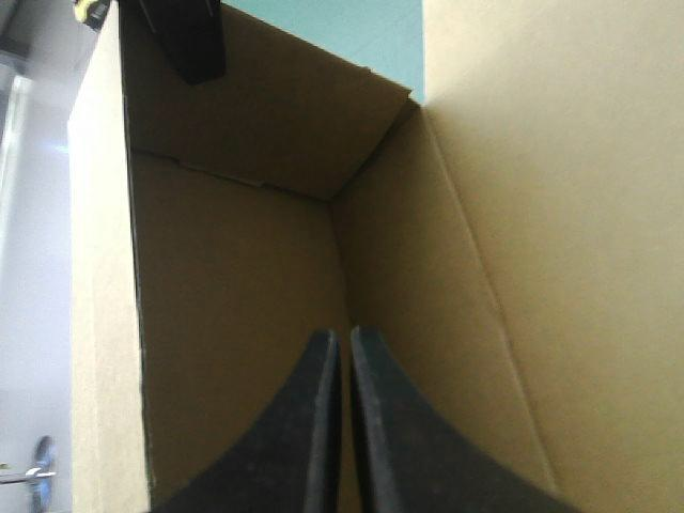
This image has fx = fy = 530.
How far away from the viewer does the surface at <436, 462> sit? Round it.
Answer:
Maybe 7 cm.
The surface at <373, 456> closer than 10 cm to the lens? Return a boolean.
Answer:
True
